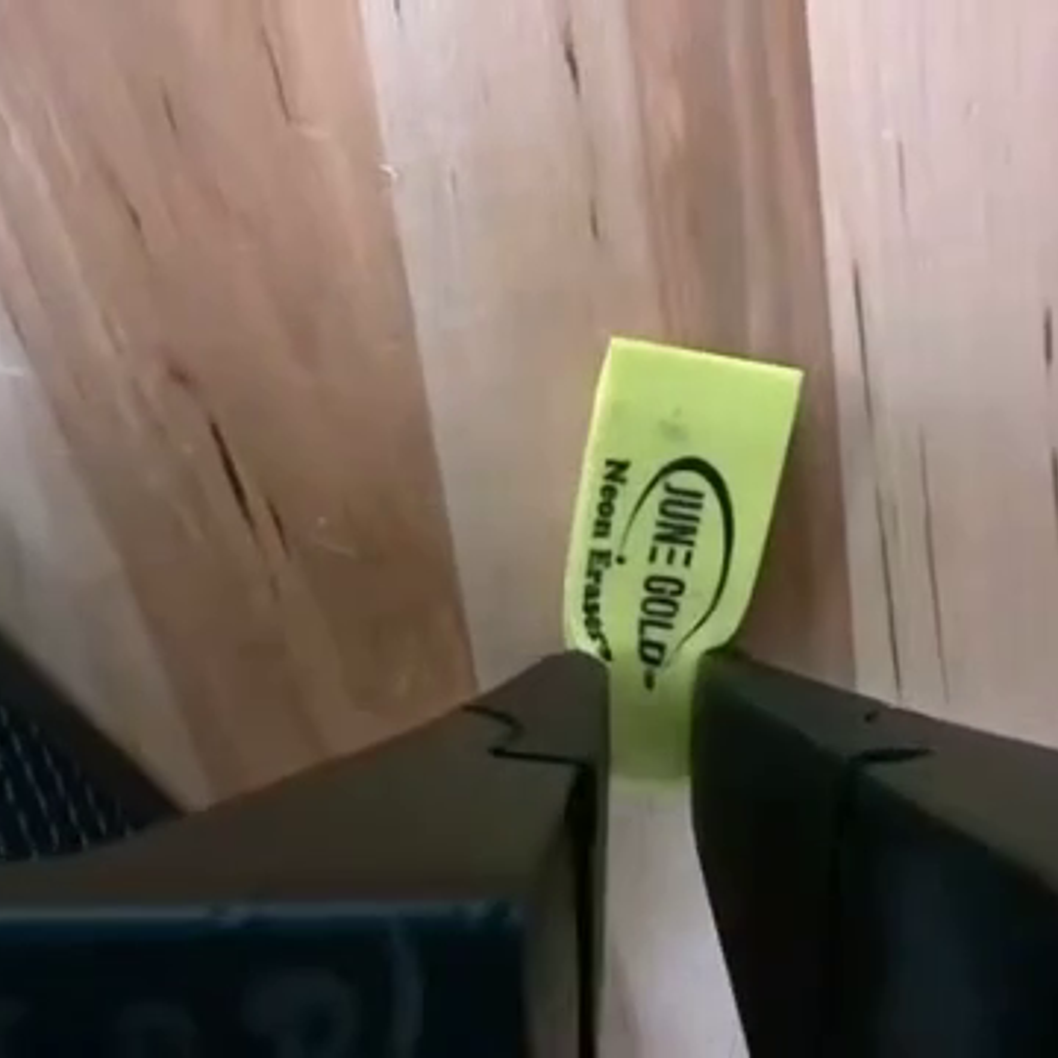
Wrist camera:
What's the z-distance of the yellow eraser from the camera, in centimeters?
9
What is the longest measurement of the yellow eraser, in centimeters?
5
Does the yellow eraser fit in 0.8 cm of space side to side? Return a boolean.
False
